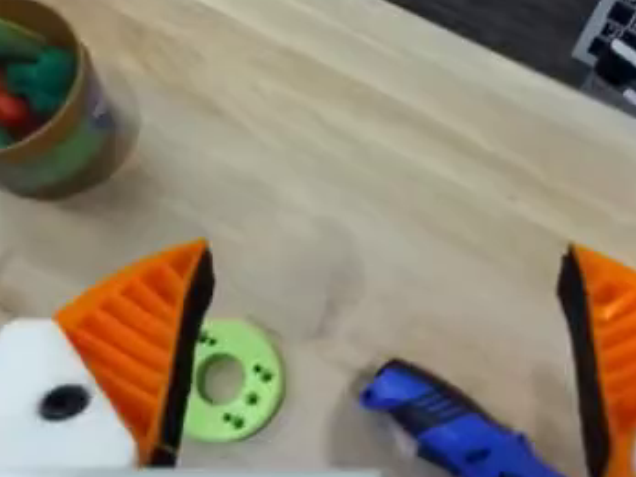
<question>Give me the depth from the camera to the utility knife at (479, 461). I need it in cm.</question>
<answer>45.3</answer>
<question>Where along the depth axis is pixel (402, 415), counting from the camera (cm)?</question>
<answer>47.5</answer>
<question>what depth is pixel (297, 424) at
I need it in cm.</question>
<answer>50.6</answer>
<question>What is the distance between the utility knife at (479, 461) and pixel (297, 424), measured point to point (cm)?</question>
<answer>13.6</answer>
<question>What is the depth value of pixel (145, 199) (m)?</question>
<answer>0.571</answer>
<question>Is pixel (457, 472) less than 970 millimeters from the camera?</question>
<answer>Yes</answer>
